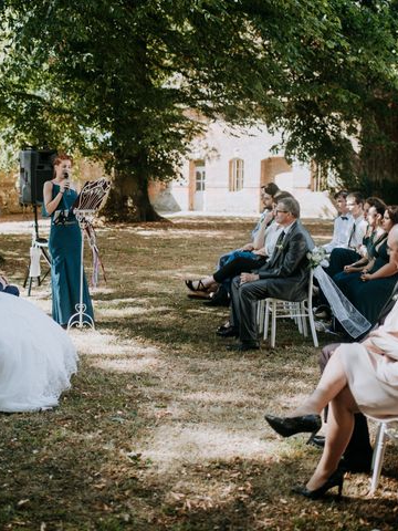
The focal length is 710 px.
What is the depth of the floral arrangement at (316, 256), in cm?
695.9
